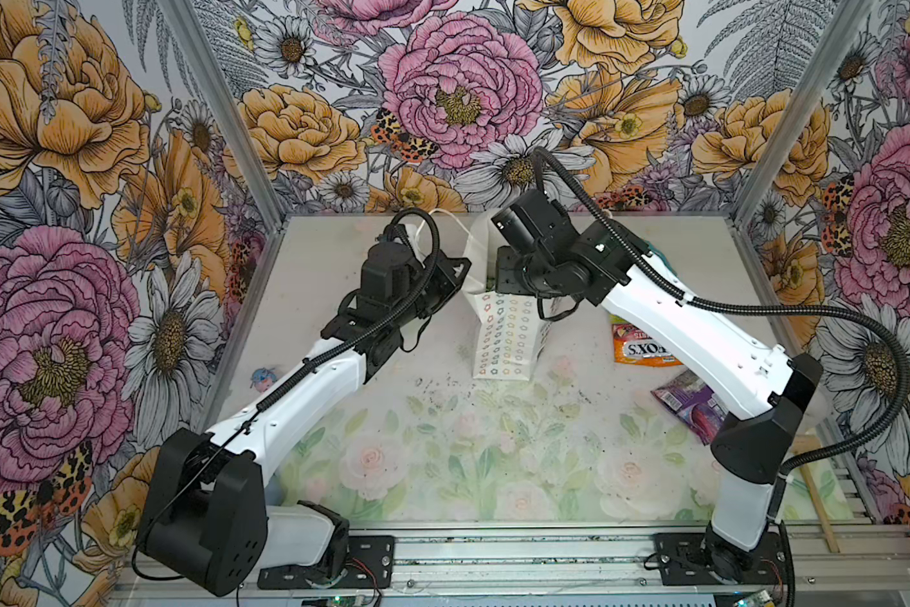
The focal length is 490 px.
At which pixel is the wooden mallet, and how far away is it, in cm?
(817, 499), 81.0 cm
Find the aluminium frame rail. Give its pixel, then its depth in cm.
(835, 560), 76.7 cm
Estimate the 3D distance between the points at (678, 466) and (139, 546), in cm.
77.2
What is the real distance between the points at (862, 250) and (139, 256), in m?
1.245
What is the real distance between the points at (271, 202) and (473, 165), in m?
0.513
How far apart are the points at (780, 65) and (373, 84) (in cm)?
81.9
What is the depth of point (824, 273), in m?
0.984
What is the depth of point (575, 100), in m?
1.034
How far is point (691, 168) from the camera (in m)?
1.174
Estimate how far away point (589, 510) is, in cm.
81.0
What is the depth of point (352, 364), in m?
0.566
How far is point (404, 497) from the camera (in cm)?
81.7
